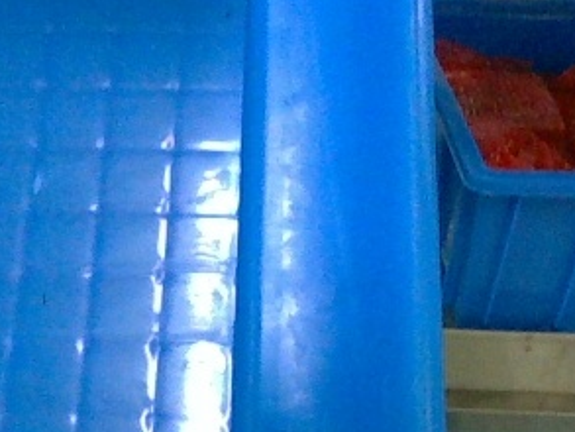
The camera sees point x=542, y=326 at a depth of 76.4 cm.
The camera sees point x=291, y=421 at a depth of 6.6 cm.
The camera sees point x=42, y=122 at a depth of 25.5 cm.
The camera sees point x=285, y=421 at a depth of 6.6 cm.
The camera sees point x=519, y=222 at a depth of 69.1 cm.
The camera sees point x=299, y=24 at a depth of 8.0 cm.
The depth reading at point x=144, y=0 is 28.1 cm.
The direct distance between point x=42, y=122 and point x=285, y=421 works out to 21.1 cm.
